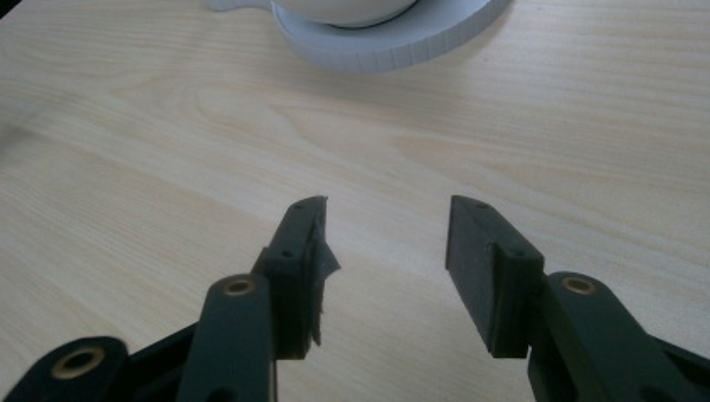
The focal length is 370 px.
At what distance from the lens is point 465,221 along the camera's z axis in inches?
3.67

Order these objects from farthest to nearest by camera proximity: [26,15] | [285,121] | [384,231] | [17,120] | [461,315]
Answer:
[26,15], [17,120], [285,121], [384,231], [461,315]

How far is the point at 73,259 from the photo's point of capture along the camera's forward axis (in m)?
0.215

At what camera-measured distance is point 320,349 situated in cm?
15.3

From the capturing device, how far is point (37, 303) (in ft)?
0.680

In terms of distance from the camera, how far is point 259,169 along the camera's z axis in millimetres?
209

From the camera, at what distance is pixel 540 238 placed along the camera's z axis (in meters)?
0.150

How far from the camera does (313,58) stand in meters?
0.232

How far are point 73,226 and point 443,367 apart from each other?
23.5cm

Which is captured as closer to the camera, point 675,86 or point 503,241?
point 503,241

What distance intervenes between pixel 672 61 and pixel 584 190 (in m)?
0.081

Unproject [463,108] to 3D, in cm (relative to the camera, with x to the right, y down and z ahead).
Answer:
(5.6, -4.8, 19.0)

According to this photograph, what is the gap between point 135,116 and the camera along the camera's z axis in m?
0.265

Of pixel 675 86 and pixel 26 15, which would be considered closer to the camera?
pixel 675 86

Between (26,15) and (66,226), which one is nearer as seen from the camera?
(66,226)

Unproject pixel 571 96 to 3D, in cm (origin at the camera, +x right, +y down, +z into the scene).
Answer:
(10.5, -5.1, 17.6)

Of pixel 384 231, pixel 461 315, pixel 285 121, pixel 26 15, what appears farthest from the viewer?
pixel 26 15

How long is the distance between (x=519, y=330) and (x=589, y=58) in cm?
16.9

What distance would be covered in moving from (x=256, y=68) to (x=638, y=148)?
0.735ft

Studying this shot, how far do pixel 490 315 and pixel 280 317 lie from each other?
44 millimetres

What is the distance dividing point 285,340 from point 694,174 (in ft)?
0.557

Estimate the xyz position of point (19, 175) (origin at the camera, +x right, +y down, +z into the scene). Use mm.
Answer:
(-250, -19, 269)

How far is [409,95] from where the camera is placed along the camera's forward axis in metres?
0.203
